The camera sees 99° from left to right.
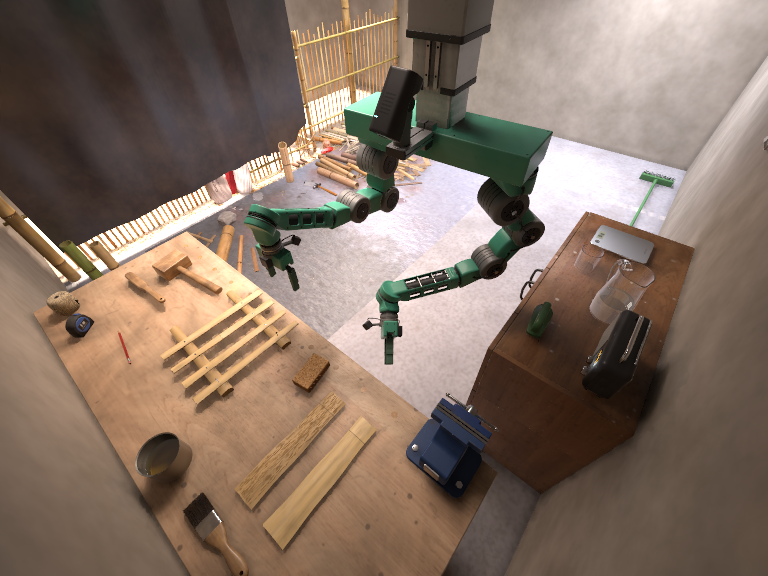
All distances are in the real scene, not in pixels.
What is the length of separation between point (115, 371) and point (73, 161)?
6.312 ft

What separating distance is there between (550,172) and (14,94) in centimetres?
407.4

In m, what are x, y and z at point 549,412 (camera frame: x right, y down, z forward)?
(0.555, 0.418, 1.110)

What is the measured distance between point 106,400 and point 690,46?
181.76 inches

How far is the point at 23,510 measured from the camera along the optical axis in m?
0.479

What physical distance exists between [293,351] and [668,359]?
117.2cm

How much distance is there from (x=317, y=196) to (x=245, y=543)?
286.9cm

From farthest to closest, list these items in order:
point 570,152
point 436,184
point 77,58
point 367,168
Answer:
point 570,152 > point 436,184 > point 77,58 > point 367,168

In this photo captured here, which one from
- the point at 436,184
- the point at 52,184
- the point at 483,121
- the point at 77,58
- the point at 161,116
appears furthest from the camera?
the point at 436,184

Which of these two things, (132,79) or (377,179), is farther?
(132,79)

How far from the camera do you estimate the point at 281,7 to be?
2.682 meters

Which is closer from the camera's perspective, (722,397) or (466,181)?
(722,397)

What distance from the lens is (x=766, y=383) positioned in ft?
1.811

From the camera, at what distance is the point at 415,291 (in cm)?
115.6

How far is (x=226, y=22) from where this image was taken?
7.964 ft

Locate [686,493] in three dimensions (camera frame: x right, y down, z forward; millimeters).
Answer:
(533, 362, 584)

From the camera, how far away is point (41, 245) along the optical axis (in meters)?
2.258

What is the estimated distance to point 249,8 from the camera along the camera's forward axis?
8.288 ft

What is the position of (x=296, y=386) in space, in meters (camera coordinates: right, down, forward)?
(-0.271, 0.305, 1.024)

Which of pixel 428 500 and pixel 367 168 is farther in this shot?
pixel 367 168

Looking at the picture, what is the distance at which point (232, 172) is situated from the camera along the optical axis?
3152mm

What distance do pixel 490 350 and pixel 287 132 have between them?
10.063ft

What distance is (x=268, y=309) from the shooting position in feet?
4.038
